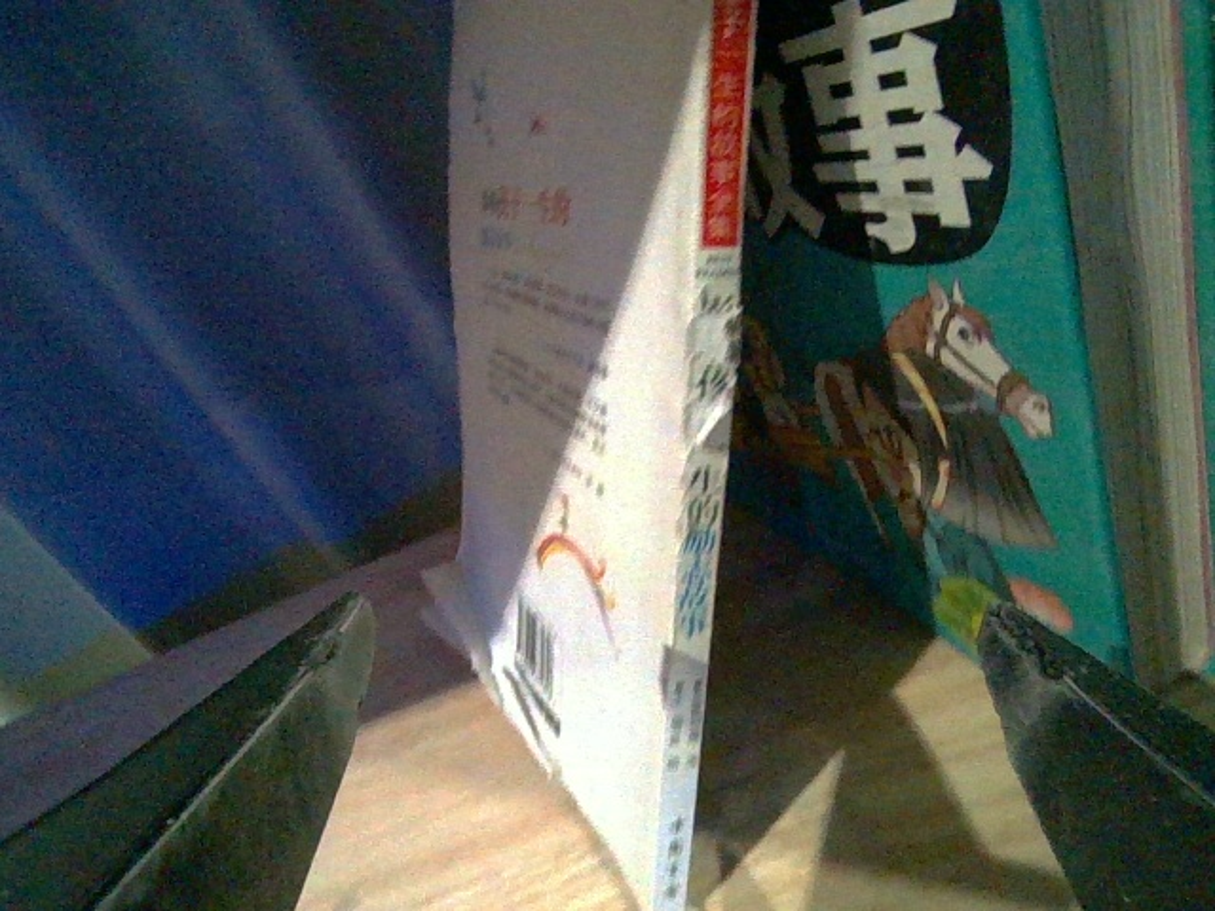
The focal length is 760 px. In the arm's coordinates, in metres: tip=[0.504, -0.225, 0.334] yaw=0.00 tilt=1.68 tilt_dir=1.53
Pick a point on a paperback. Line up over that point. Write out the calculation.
Paperback: at (604, 475)
Spot straight below the gripper: below the image
Error right in the image ≈ -0.011 m
Error up in the image ≈ 0.060 m
Image right, in the arm's axes = (cos(yaw), sin(yaw)) = (cos(0.00), sin(0.00)) = (1.000, 0.000)
Image up, in the arm's axes = (-sin(yaw), cos(yaw)) = (0.000, 1.000)
Move = error right · image right + error up · image up = -0.011 · (1.000, 0.000) + 0.060 · (0.000, 1.000) = (-0.011, 0.060) m
Target = tip + move = (0.504, -0.225) + (-0.011, 0.060) = (0.493, -0.165) m
Distance to move = √((-0.011)² + 0.060²) = 0.061 m
Lined up to begin with (within 0.02 m)? 0.061 ≥ 0.02, so no
